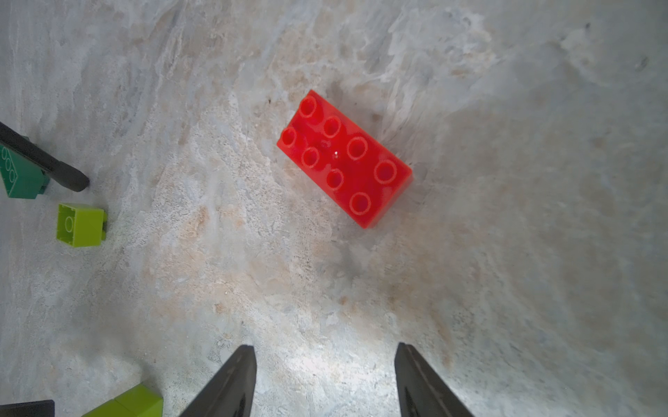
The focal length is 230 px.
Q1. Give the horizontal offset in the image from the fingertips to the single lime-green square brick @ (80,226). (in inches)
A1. 8 in to the left

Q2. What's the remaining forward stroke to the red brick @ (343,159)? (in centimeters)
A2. About 5 cm

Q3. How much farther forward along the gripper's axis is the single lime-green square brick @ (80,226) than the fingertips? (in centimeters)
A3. About 11 cm

